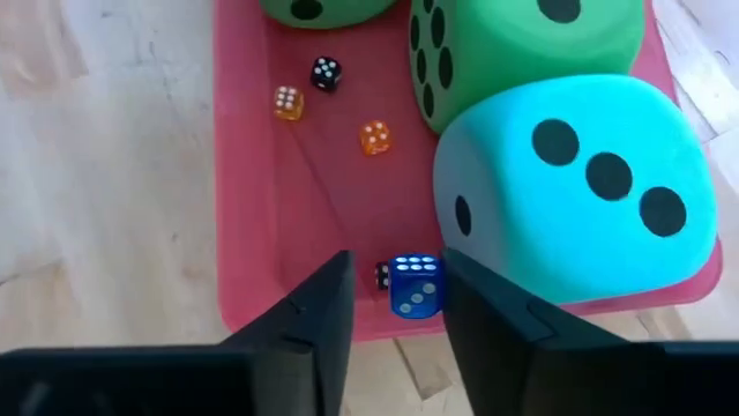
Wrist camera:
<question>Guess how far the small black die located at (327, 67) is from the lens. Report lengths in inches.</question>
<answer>8.0 in</answer>
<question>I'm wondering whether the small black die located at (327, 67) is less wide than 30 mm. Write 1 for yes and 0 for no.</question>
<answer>1</answer>
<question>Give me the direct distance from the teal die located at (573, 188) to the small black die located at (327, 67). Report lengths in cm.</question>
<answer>13.8 cm</answer>
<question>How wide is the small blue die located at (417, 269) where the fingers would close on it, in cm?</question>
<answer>1.3 cm</answer>
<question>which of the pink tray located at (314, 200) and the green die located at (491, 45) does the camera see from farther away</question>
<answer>the pink tray</answer>
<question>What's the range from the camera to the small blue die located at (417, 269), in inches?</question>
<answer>3.9 in</answer>
